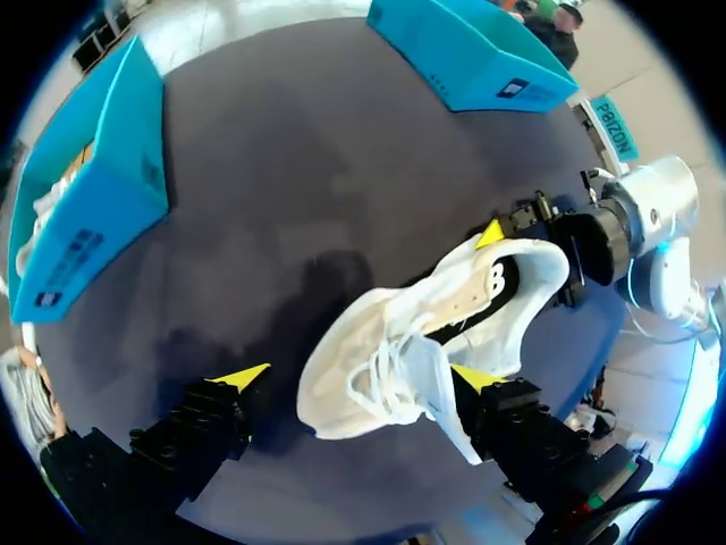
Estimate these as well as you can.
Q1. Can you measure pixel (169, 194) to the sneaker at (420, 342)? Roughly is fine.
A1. 31cm

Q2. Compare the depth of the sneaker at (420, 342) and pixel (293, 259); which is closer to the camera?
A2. The sneaker at (420, 342)

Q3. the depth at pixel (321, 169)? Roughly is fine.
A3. 24cm

